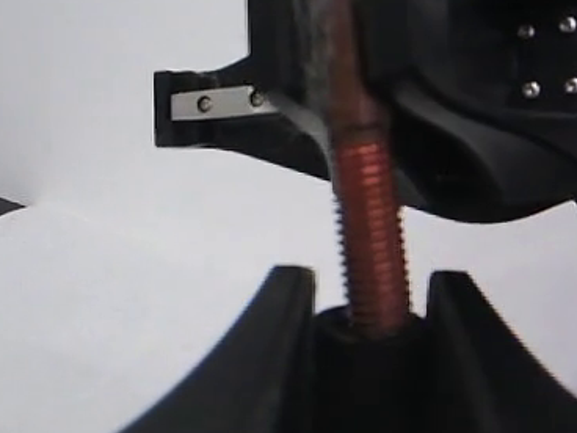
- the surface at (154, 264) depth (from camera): 81 centimetres.
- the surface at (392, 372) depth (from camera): 10 centimetres.
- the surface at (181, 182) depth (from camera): 80 centimetres.
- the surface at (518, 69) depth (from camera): 14 centimetres.
